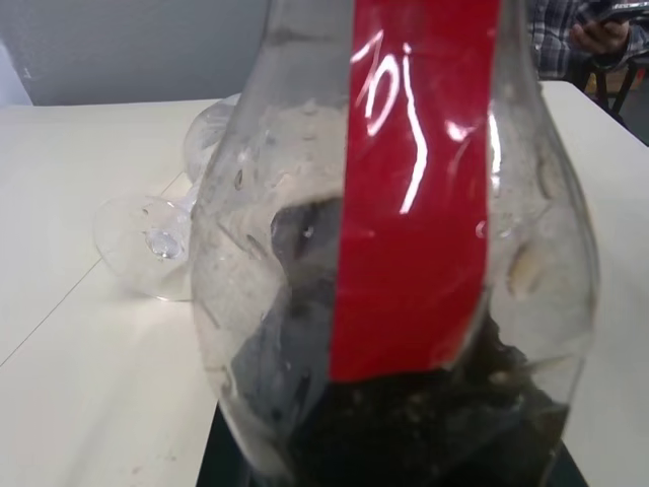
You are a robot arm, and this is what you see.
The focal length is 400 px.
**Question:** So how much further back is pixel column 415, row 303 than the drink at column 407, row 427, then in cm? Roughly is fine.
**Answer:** 5cm

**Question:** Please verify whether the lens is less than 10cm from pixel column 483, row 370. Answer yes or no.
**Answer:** yes

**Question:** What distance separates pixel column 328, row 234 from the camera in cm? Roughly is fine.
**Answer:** 12cm

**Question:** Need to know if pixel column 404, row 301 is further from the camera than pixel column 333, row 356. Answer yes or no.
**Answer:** yes

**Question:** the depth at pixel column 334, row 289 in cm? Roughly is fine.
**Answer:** 10cm

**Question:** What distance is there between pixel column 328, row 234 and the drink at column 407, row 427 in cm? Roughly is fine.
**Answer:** 7cm

